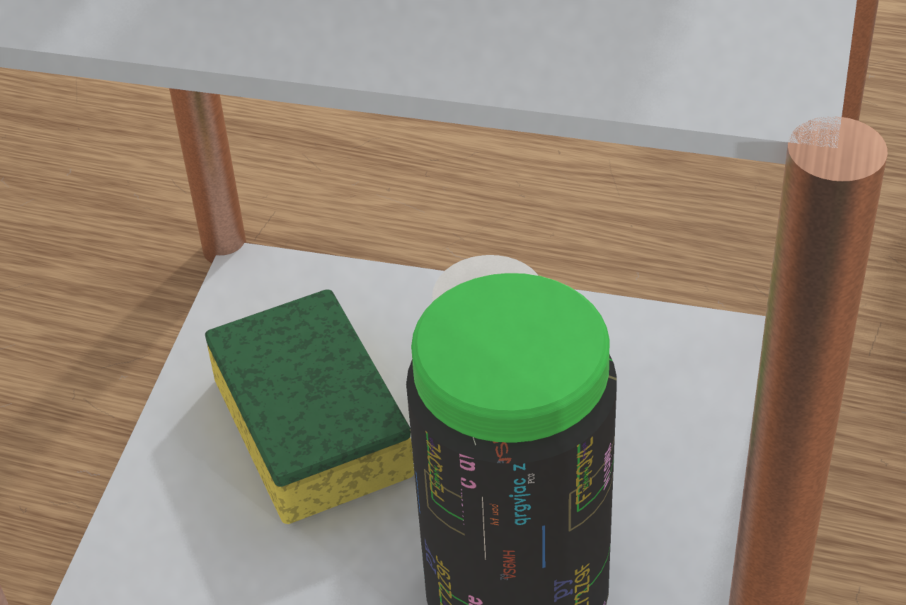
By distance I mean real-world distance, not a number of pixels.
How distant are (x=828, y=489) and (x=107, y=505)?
0.942ft

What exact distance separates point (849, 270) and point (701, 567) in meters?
0.300

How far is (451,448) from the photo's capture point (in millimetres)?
541

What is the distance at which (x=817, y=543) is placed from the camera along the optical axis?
666 mm

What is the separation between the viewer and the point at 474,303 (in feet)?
1.828

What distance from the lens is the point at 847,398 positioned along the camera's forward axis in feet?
2.347

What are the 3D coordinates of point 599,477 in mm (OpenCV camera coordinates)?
(48, 58, 566)

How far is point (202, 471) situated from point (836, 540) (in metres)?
0.253

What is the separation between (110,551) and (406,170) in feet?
0.820

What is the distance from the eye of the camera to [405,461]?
2.223ft

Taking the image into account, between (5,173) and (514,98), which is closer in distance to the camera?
(514,98)

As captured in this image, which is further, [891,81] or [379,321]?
[891,81]

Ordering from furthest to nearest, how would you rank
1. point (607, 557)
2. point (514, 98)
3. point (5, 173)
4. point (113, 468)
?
1. point (5, 173)
2. point (113, 468)
3. point (607, 557)
4. point (514, 98)

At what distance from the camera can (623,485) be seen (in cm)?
68.1

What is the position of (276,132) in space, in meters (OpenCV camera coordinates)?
(-0.087, -0.084, 0.849)

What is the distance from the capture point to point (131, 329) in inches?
29.93

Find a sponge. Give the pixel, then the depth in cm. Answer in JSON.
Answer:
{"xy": [310, 405], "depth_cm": 67.6}

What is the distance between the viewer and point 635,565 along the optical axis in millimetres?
654
